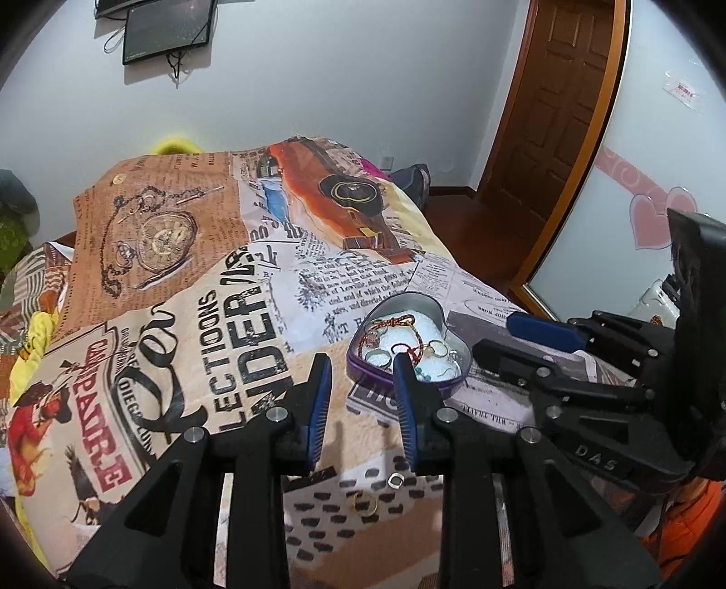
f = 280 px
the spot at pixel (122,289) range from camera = 33.1 cm.
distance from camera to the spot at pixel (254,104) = 100.4 cm.
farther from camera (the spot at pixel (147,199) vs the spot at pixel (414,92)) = The spot at pixel (414,92).
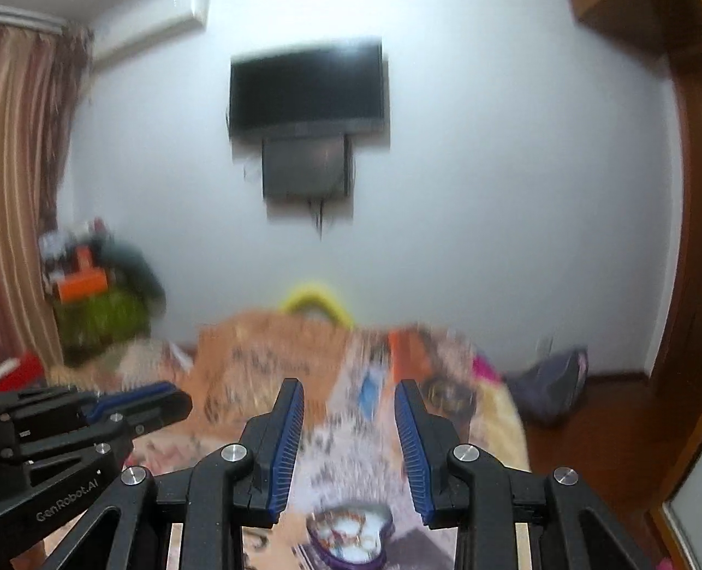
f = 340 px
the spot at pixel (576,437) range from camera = 118.0 cm.
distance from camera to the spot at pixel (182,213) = 160.2 cm.
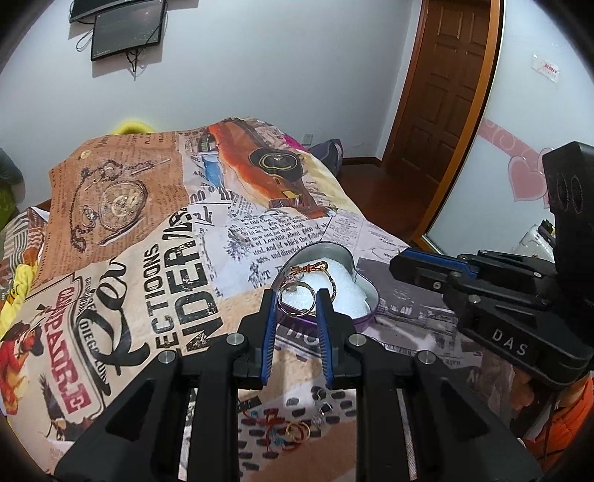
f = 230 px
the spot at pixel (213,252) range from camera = 24.1 cm.
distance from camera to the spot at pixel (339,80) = 136.0 cm.
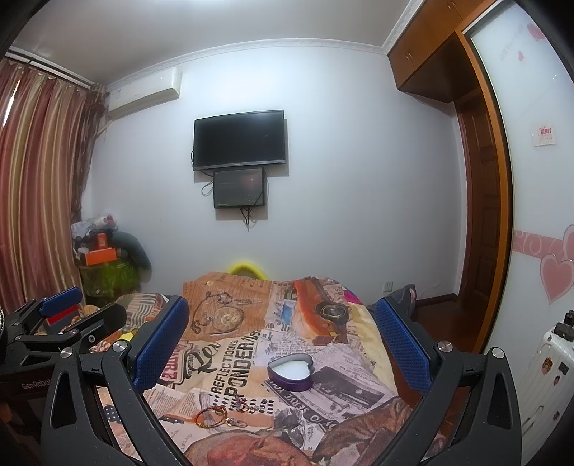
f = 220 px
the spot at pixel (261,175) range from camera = 156.6 cm.
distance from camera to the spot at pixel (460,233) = 163.4 cm.
